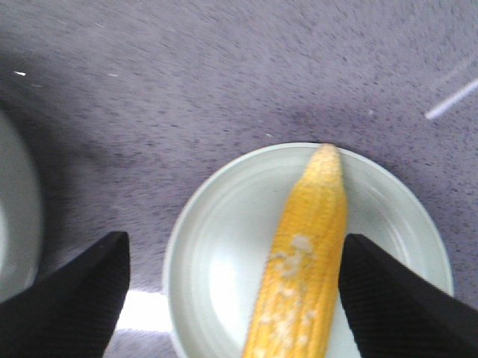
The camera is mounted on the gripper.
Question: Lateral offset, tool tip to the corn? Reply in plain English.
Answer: Compared with the fingertips, the corn sits off to the side by 3.2 cm right.

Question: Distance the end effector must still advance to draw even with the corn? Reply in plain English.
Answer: Depth-wise, along the approach, the corn lies in front of the fingers by 8.1 cm.

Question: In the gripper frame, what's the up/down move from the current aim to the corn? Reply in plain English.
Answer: In end-effector coordinates, the vertical delta from the gripper's pointing axis to the corn is 10.2 cm down.

